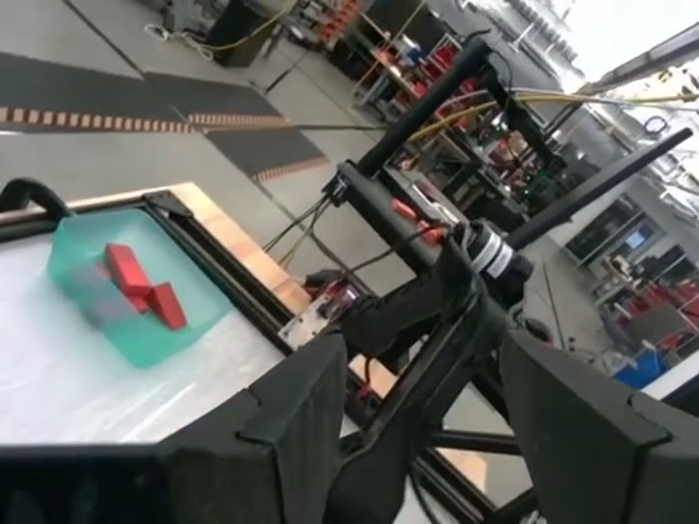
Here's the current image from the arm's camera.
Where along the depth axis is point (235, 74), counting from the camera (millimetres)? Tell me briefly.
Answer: The camera sees point (235, 74) at a depth of 4096 mm.
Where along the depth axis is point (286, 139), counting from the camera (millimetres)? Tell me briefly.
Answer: The camera sees point (286, 139) at a depth of 3804 mm.
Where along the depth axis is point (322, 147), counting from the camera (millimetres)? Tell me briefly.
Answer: The camera sees point (322, 147) at a depth of 4265 mm.
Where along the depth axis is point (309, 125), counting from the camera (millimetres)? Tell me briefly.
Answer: The camera sees point (309, 125) at a depth of 4351 mm.
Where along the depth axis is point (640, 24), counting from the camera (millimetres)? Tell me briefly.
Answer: The camera sees point (640, 24) at a depth of 3781 mm.
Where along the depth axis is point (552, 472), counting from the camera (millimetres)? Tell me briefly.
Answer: The camera sees point (552, 472) at a depth of 79 mm.
